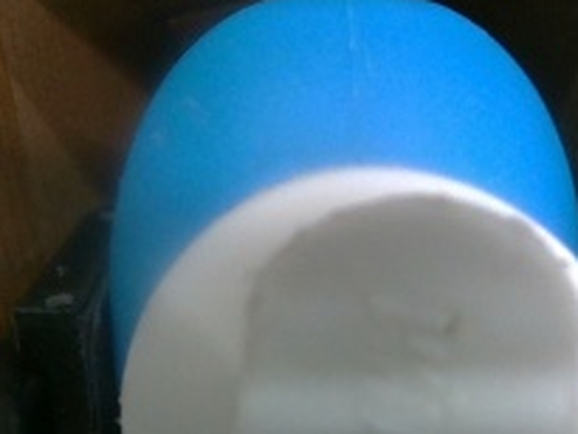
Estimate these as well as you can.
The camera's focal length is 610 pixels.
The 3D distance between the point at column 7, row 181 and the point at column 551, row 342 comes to 68mm.
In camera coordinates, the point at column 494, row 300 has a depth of 59mm.
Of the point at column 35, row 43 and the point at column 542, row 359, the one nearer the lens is the point at column 542, row 359.
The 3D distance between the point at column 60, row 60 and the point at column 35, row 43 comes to 9mm.
